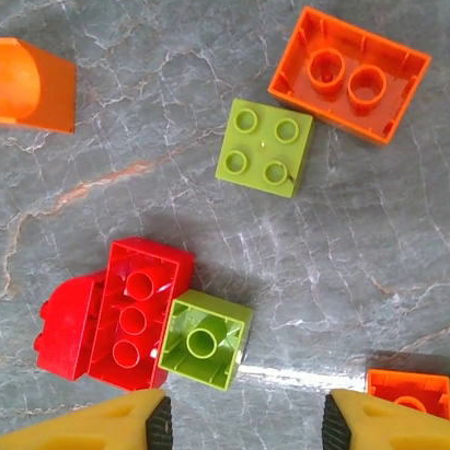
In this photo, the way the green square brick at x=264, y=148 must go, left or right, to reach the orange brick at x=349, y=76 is right.
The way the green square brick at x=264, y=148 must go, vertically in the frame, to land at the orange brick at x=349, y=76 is up.
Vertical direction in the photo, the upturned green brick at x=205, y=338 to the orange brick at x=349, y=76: up.
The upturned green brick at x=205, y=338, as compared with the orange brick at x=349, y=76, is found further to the left in the image.
